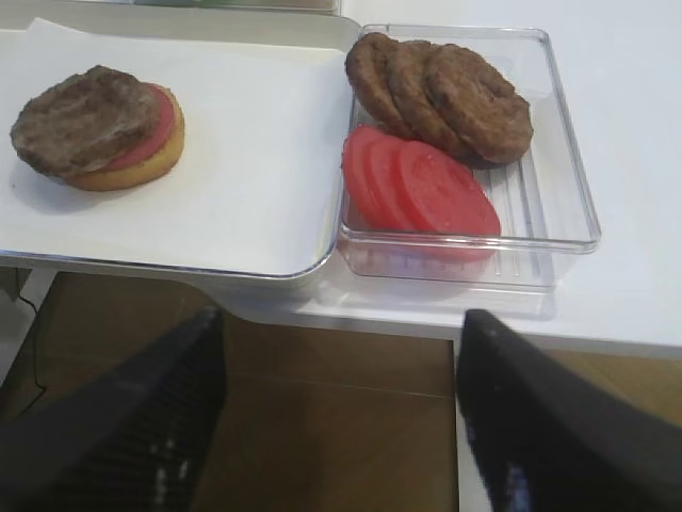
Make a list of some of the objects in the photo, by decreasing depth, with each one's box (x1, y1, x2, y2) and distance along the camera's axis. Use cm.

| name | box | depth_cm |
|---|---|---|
| white tray | [0, 2, 359, 285] | 34.8 |
| clear plastic container | [338, 26, 601, 291] | 34.3 |
| brown burger patty | [424, 45, 533, 163] | 33.7 |
| red tomato slice | [104, 83, 175, 171] | 33.6 |
| brown burger patty | [11, 66, 160, 176] | 33.5 |
| brown burger patty | [345, 33, 415, 139] | 32.8 |
| brown burger patty | [387, 41, 471, 158] | 32.7 |
| red tomato slice | [396, 141, 501, 236] | 30.2 |
| red tomato slice | [343, 125, 388, 227] | 29.1 |
| red tomato slice | [366, 135, 415, 230] | 28.5 |

